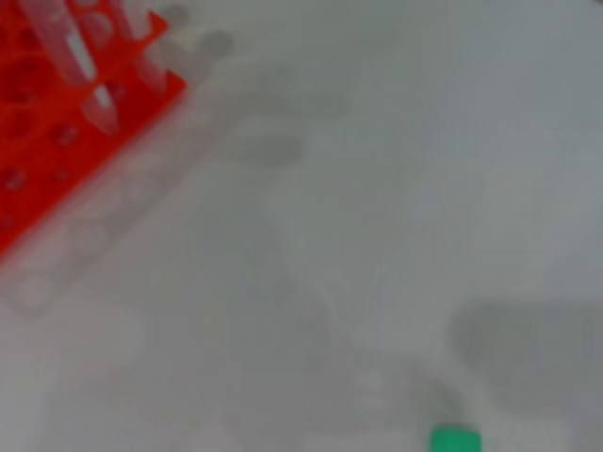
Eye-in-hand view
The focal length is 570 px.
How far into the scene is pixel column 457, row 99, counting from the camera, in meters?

0.349

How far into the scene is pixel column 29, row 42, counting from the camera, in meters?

0.304

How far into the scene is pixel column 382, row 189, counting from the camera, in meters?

0.321

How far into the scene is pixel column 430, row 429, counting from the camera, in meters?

0.265

